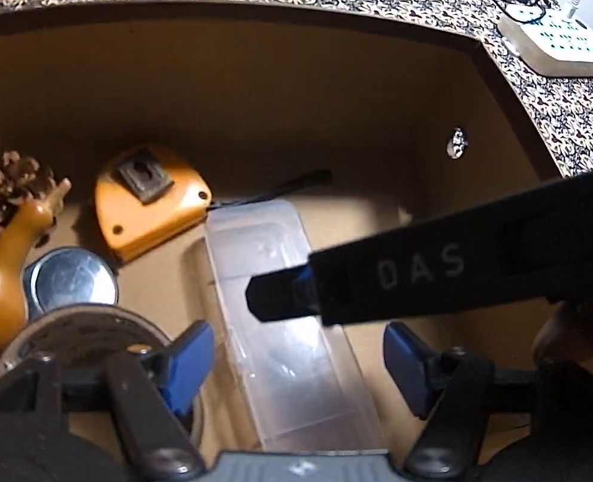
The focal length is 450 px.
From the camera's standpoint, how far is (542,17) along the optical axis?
0.431 metres

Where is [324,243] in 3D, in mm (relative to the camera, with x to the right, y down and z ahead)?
(16, 2, 261)

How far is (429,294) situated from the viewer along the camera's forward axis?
0.084m

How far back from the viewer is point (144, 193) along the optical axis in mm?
225

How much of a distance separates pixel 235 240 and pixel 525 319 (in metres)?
0.153

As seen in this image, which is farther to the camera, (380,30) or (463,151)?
(463,151)

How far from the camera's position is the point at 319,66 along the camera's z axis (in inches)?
8.73

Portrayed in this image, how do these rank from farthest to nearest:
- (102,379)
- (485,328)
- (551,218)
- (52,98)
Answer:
(485,328)
(52,98)
(102,379)
(551,218)

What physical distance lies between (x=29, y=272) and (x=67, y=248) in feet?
0.078

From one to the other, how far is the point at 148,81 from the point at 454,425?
20.4cm

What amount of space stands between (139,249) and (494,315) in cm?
19.4

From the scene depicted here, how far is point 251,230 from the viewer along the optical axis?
0.231 metres

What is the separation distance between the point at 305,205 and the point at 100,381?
7.63 inches

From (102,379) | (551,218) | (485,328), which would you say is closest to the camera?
(551,218)

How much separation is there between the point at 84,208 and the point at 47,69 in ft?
0.270

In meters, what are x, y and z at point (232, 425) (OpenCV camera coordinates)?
(-0.031, 0.089, 0.201)

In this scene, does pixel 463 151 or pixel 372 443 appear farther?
pixel 463 151

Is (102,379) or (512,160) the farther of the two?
(512,160)

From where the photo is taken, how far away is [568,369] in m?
0.082

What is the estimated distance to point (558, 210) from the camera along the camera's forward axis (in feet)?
0.209

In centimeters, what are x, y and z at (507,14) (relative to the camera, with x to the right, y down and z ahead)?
(23.9, -25.5, 41.7)

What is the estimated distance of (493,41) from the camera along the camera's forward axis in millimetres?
430

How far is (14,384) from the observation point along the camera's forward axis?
0.077m
